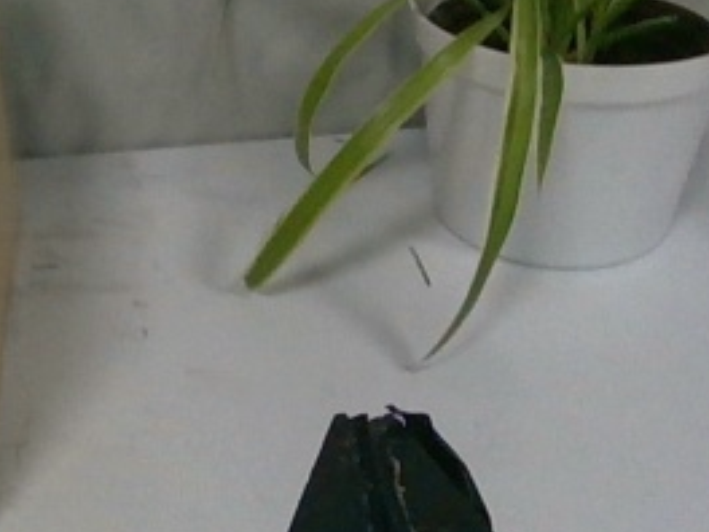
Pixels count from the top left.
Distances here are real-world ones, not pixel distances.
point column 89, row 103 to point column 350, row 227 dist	0.19 metres.
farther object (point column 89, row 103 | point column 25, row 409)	Point column 89, row 103.
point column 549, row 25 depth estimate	0.57 metres.
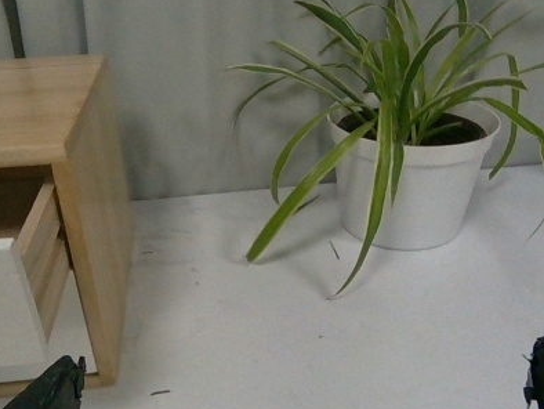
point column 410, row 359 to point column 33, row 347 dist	0.31 metres.
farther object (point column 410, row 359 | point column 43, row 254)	Point column 410, row 359.
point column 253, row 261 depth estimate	0.60 metres.
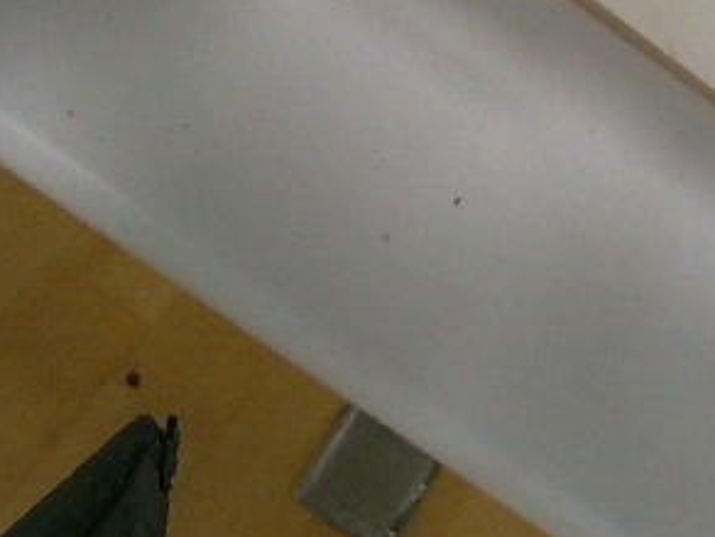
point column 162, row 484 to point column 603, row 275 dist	0.22 metres.
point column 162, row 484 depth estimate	0.10 metres.
